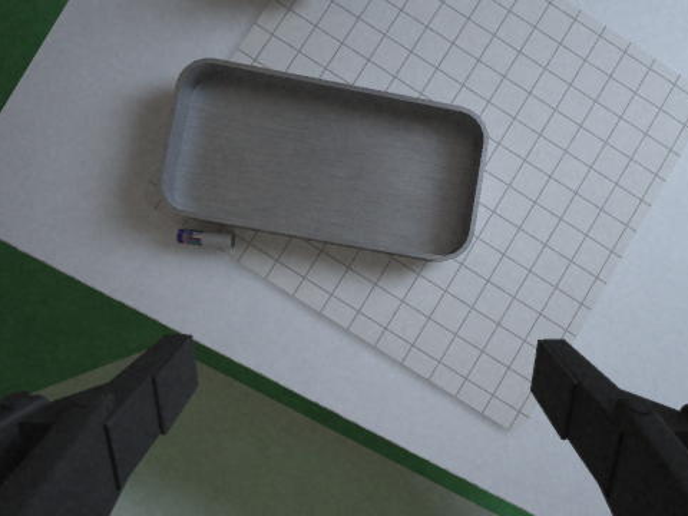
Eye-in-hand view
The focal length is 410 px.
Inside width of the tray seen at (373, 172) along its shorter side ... 137 mm
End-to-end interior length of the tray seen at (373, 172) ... 281 mm
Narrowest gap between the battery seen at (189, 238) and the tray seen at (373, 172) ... 7 mm
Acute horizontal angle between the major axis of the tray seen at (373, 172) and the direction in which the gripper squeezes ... 9°
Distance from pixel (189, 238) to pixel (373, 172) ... 184 mm
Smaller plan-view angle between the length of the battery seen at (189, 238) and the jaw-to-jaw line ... 6°
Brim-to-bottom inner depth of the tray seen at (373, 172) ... 25 mm
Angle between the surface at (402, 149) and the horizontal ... 0°
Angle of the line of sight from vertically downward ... 2°
